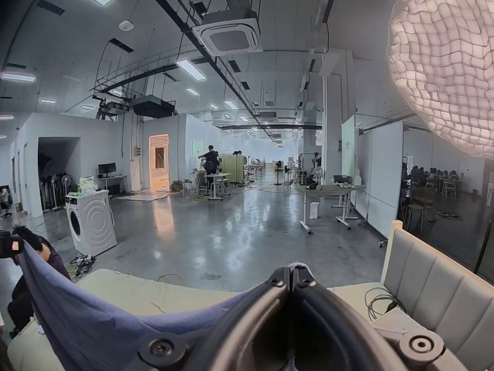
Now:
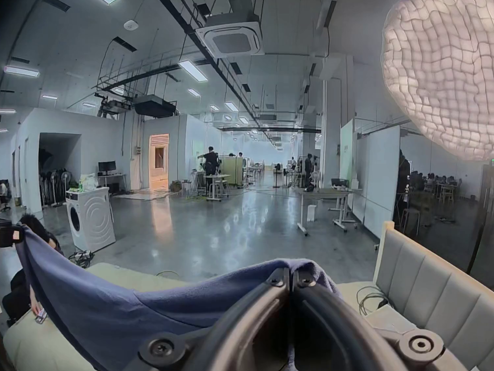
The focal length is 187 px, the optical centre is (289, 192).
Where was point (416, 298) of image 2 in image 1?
[426, 300]
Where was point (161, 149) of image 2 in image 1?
[161, 150]
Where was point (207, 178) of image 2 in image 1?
[207, 177]
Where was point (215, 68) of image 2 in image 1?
[214, 66]
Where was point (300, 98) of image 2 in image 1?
[299, 94]
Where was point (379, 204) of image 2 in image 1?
[383, 201]
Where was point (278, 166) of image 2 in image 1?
[279, 163]
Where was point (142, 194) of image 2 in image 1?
[143, 195]
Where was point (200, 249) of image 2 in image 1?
[203, 250]
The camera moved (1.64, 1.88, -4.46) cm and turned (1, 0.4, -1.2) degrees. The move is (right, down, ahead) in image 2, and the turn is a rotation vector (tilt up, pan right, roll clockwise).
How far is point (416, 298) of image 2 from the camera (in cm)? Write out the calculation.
Same point in image 1: (426, 300)
Lens distortion: too large to triangulate
Depth: about 60.9 cm
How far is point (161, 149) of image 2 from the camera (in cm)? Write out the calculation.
Same point in image 1: (161, 150)
Lens distortion: too large to triangulate
Depth: about 638.0 cm
